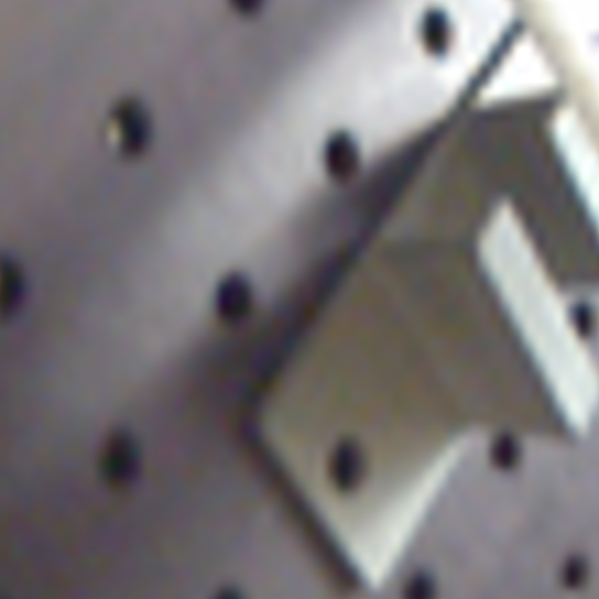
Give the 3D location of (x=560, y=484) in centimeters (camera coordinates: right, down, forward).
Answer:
(4.6, 2.5, 19.9)

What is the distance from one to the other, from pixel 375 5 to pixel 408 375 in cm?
4.4

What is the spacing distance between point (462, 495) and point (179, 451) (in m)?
0.051

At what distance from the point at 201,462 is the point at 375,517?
2.9cm

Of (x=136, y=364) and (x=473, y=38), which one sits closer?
(x=136, y=364)

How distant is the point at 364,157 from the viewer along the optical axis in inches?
7.02

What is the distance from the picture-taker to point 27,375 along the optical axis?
0.498 feet

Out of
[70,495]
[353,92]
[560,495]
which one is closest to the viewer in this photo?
[70,495]

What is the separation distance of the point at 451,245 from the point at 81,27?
0.056 meters

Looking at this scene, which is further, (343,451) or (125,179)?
(343,451)

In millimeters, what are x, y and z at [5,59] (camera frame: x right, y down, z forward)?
(-40, -24, 150)

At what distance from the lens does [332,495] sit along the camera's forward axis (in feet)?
0.561

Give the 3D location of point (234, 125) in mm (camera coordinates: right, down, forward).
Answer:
(-10, -19, 167)

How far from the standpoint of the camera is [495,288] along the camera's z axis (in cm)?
15.6

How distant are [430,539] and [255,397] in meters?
0.037

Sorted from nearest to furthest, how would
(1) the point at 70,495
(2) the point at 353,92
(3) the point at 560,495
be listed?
(1) the point at 70,495, (2) the point at 353,92, (3) the point at 560,495

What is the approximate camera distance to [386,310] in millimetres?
176

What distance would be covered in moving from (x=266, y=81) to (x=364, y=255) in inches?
0.98

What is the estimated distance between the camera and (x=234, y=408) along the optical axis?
16.7cm

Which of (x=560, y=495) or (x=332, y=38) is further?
(x=560, y=495)

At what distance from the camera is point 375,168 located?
179mm

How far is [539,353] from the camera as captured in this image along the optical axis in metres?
0.159

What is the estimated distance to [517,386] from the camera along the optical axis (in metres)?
0.167
